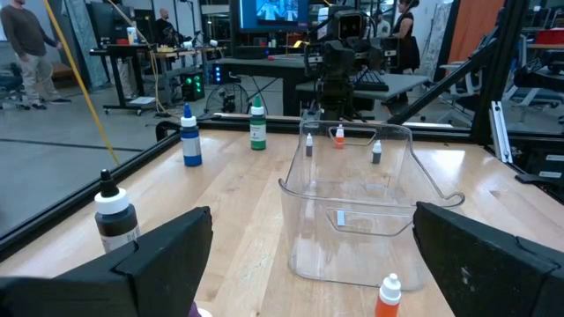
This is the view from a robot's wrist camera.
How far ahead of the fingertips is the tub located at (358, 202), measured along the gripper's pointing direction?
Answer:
roughly 12.3 cm
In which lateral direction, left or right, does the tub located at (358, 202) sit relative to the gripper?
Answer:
right
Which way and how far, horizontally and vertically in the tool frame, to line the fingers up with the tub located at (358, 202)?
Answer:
5.3 cm right and 6.2 cm down
